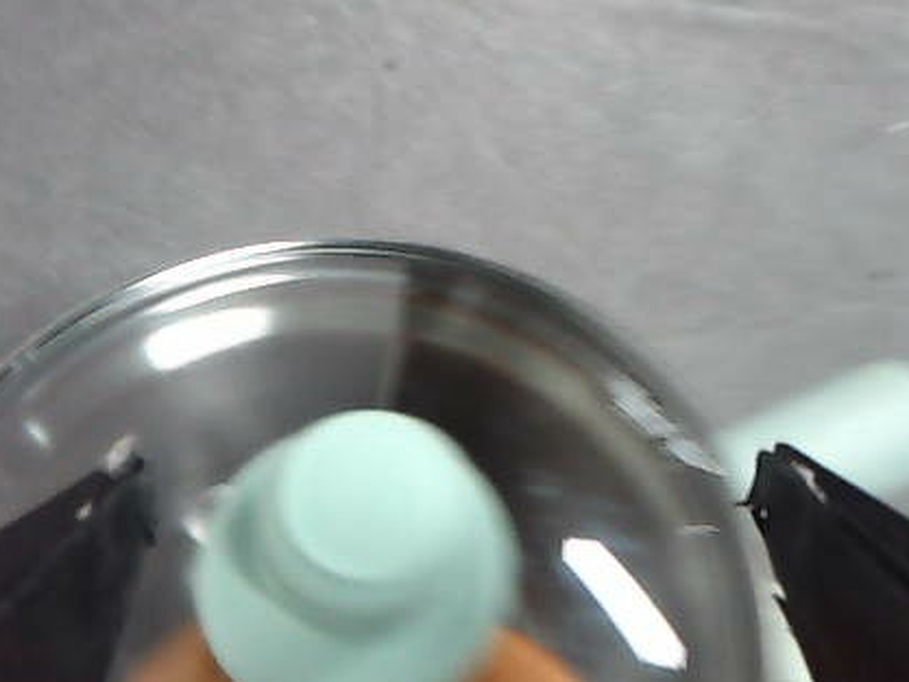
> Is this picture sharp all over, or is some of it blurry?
Some of it is blurry
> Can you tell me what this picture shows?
A clear lid with a mint-green knob sits between two black gripper jaws, with a grey surface behind it and a pale green object at the right.
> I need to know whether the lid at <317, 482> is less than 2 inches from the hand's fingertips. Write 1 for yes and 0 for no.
1
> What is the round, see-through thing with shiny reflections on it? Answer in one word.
Lid
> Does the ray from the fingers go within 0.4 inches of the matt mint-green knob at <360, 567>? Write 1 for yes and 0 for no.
0
